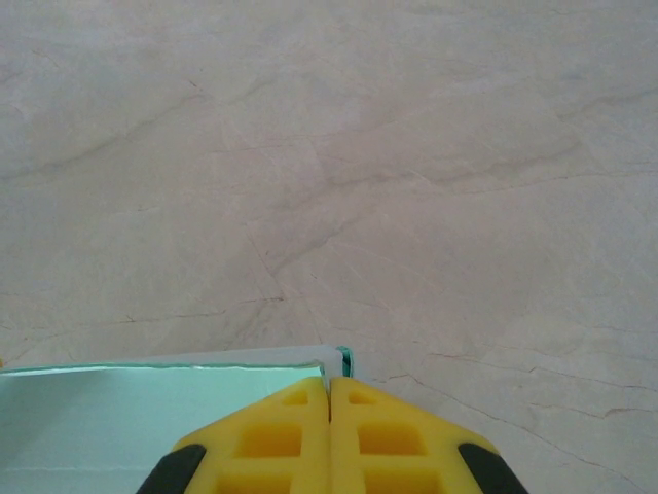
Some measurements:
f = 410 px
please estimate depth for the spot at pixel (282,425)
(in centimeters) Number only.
7.1

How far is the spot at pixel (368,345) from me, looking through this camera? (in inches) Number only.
8.6

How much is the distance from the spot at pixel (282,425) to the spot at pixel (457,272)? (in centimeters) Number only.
17.5

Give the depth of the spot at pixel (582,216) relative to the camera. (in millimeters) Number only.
224

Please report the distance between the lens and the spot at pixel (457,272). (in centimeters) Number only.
22.5

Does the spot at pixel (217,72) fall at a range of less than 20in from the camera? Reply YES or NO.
YES

